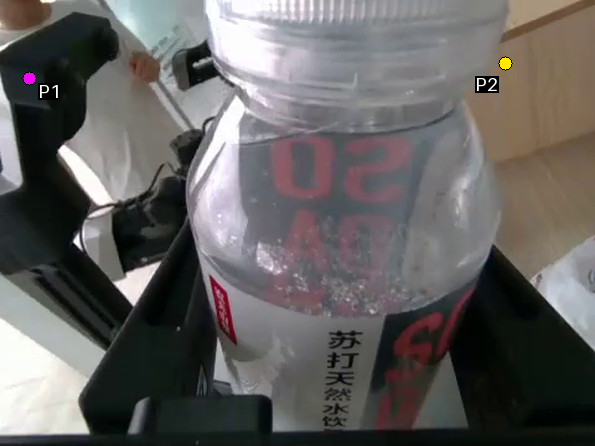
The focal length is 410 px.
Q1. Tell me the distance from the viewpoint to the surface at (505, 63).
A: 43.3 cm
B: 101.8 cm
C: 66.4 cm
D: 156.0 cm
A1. C

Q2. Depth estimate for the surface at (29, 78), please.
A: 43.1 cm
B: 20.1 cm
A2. B

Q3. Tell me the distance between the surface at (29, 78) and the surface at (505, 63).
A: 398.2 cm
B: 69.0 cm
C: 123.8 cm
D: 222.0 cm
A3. B

